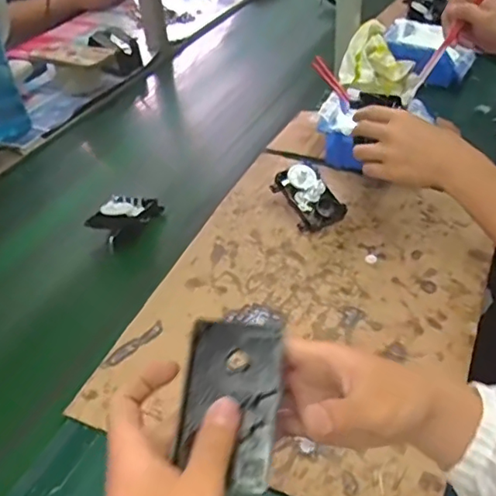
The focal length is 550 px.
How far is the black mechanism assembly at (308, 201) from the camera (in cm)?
75.8
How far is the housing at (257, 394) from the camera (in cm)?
35.0
